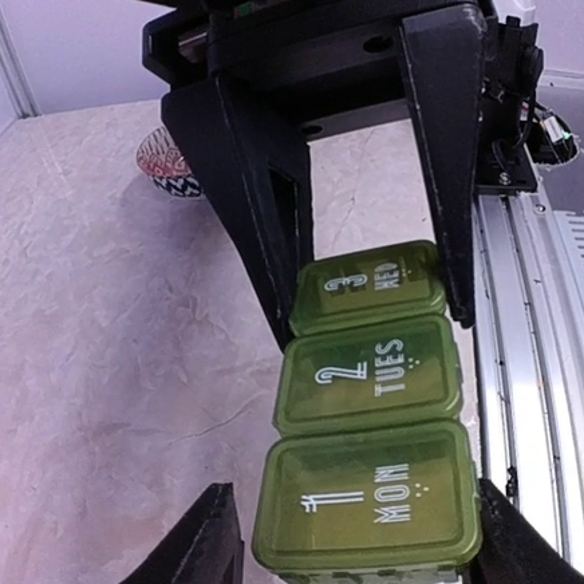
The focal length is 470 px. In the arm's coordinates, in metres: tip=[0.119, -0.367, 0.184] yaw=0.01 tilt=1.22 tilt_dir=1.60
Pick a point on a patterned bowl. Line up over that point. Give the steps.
Patterned bowl: at (170, 181)
Going straight down, the gripper lands at: (348, 502)
Gap right in the image ≈ -0.160 m
Gap up in the image ≈ 0.307 m
Image right, in the arm's axes = (cos(yaw), sin(yaw)) = (cos(0.01), sin(0.01)) = (1.000, 0.010)
Image up, in the arm's axes = (-sin(yaw), cos(yaw)) = (-0.010, 1.000)
Move = gap right · image right + gap up · image up = -0.160 · (1.000, 0.010) + 0.307 · (-0.010, 1.000) = (-0.163, 0.305) m
New position = tip + move = (0.119, -0.367) + (-0.163, 0.305) = (-0.044, -0.062) m
Distance to move = √((-0.163)² + 0.305²) = 0.346 m
Lined up before moving (within 0.02 m)? 0.346 ≥ 0.02, so no
